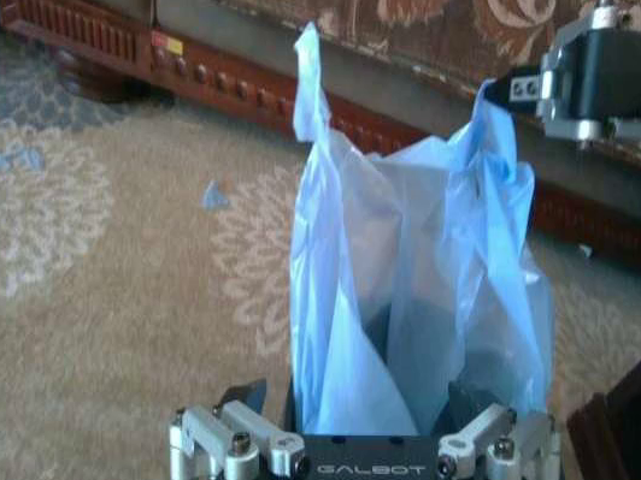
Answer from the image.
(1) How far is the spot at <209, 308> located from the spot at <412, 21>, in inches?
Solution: Roughly 18.1 in in a straight line.
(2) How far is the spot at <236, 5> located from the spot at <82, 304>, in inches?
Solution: Roughly 16.1 in in a straight line.
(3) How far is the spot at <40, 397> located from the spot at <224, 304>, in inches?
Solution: Roughly 9.6 in in a straight line.
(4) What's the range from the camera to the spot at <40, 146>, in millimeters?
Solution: About 717 mm from the camera.
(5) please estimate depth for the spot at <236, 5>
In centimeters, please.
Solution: About 64.3 cm.
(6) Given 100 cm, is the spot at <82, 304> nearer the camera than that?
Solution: yes
